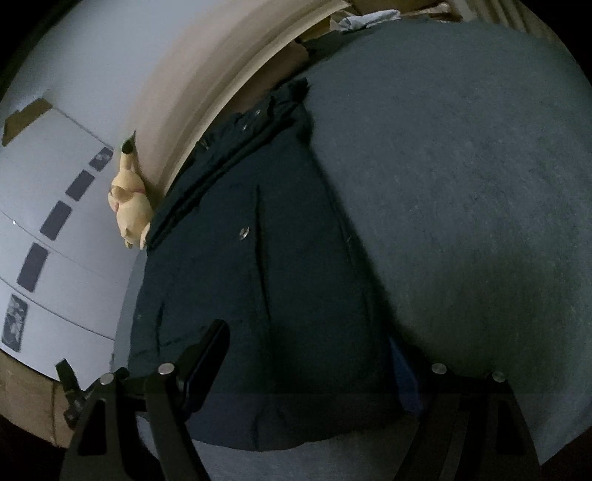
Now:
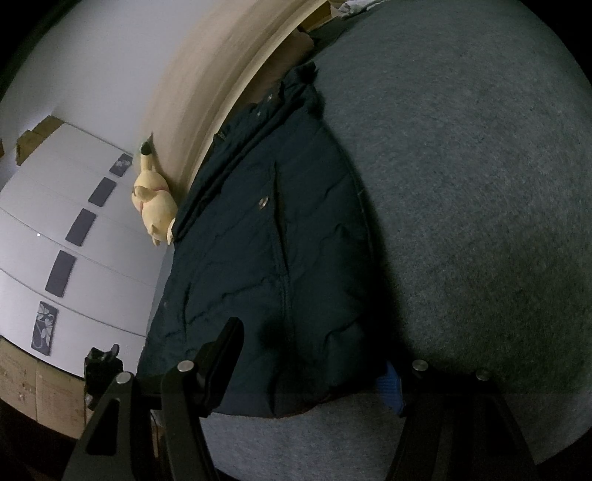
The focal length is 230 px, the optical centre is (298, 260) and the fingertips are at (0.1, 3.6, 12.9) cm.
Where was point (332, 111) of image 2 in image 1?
[322, 139]
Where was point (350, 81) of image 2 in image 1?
[345, 107]
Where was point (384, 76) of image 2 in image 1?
[382, 109]
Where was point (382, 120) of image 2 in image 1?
[374, 161]
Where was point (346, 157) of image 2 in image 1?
[333, 198]
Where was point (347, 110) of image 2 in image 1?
[339, 140]
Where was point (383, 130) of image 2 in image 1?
[375, 173]
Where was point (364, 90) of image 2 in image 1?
[359, 121]
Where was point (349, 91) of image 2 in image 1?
[343, 119]
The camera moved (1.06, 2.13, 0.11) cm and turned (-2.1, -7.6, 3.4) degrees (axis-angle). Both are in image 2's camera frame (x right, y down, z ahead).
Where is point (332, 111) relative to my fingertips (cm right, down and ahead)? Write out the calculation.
Same point in image 1: (322, 139)
Lens distortion: too large to triangulate
Depth ≈ 20.1 cm
Right of the camera ≈ 3.6 cm
Down from the camera ≈ -15.6 cm
From the fingertips = (right, down, depth) - fingertips = (3.6, -15.6, 20.1) - (0.1, 3.6, 12.9) = (3.5, -19.2, 7.2) cm
If I closed now, would that point be between the fingertips? no
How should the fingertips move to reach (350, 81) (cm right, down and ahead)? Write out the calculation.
Same point in image 1: (345, 107)
Lens distortion: too large to triangulate
Depth ≈ 20.2 cm
Right of the camera ≈ 6.1 cm
Down from the camera ≈ -20.8 cm
From the fingertips = (right, down, depth) - fingertips = (6.1, -20.8, 20.2) - (0.1, 3.6, 12.9) = (6.0, -24.4, 7.3) cm
If I closed now, would that point be between the fingertips? no
